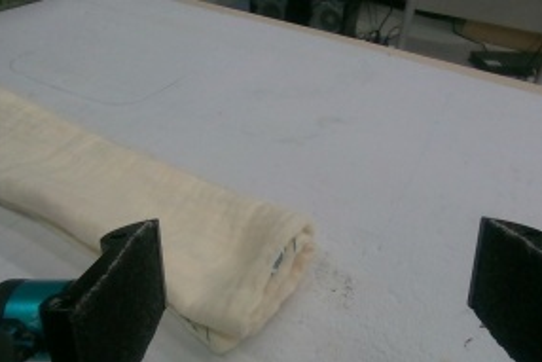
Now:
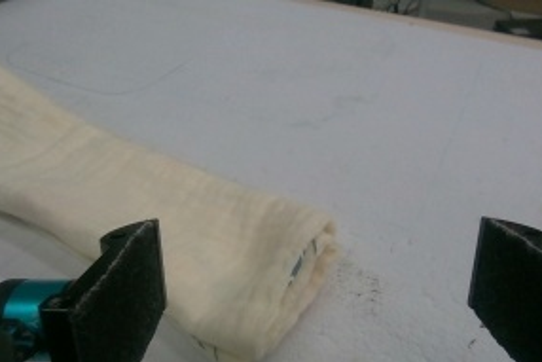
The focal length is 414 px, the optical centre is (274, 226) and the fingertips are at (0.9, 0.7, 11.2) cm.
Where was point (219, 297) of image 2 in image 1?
[211, 285]
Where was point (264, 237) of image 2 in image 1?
[251, 236]
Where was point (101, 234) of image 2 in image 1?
[104, 231]
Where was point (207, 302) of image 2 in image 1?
[200, 289]
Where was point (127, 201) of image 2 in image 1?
[130, 201]
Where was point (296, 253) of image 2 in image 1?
[278, 249]
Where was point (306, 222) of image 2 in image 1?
[287, 223]
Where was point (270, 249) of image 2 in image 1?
[255, 246]
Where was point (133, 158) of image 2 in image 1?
[135, 163]
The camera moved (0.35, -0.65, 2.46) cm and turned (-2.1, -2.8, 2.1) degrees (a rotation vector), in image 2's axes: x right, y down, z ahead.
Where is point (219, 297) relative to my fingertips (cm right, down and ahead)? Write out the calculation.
In image 1: (211, 285)
Lens distortion: small
Without the rotation = (211, 285) rotated by (2.1, 2.8, -2.1) degrees = (234, 271)
Shift in y = 271 − 297 = -26 px
Pixels from centre = 271 − 226 = 45 px
Depth = (focal length × move down − pixels from centre × move ahead) ÷ shift = (414 × (-0.65) − 45 × 2.46) ÷ (-26) = (-269.1 − 110.7) ÷ (-26) = -379.8 ÷ (-26) = 14.6 cm
Right of the camera = (x − centre x) × depth ÷ focal length = (219 − 274) × 14.6 ÷ 414 = -1.9 cm
Down from the camera = (y − centre y) × depth ÷ focal length = (297 − 226) × 14.6 ÷ 414 = 2.5 cm
From the fingertips = (right, down, depth) − fingertips = (-1.9, 2.5, 14.6) − (0.9, 0.7, 11.2) = (-2.8, 1.8, 3.4) cm
Would the fingertips close on that exact spot? no
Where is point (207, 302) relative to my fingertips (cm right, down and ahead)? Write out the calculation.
In image 1: (200, 289)
Lens distortion: small
Without the rotation = (200, 289) rotated by (2.1, 2.8, -2.1) degrees = (223, 275)
Shift in y = 275 − 302 = -27 px
Pixels from centre = 275 − 226 = 49 px
Depth = (focal length × move down − pixels from centre × move ahead) ÷ shift = (414 × (-0.65) − 49 × 2.46) ÷ (-27) = (-269.1 − 120.54) ÷ (-27) = -389.64 ÷ (-27) = 14.4 cm
Right of the camera = (x − centre x) × depth ÷ focal length = (207 − 274) × 14.4 ÷ 414 = -2.3 cm
Down from the camera = (y − centre y) × depth ÷ focal length = (302 − 226) × 14.4 ÷ 414 = 2.6 cm
From the fingertips = (right, down, depth) − fingertips = (-2.3, 2.6, 14.4) − (0.9, 0.7, 11.2) = (-3.2, 1.9, 3.2) cm
Would the fingertips close on that exact spot? no
